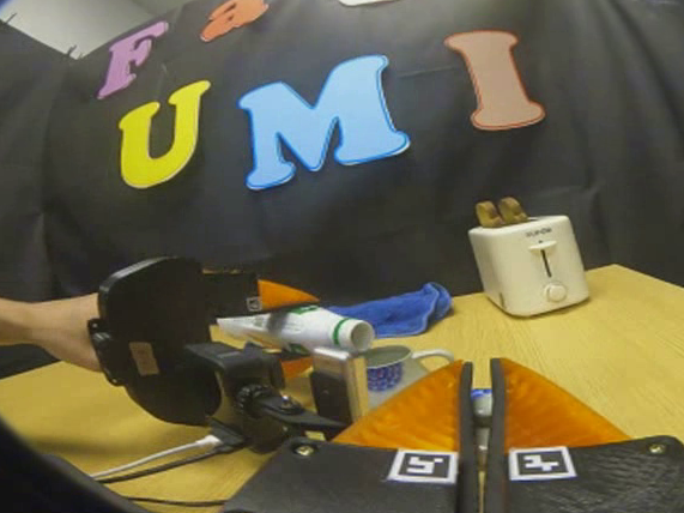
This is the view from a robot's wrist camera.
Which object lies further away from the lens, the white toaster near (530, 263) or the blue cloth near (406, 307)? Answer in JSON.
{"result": "blue cloth"}
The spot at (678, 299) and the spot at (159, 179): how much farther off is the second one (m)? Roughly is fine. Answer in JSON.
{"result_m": 0.54}
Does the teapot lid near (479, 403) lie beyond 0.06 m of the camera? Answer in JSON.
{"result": true}
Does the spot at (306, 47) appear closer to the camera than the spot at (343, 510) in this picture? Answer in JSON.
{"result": false}
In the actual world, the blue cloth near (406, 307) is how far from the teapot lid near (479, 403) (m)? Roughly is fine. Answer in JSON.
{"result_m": 0.52}
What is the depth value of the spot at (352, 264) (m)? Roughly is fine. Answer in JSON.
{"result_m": 0.78}
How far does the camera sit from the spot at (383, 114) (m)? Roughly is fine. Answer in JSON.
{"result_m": 0.72}
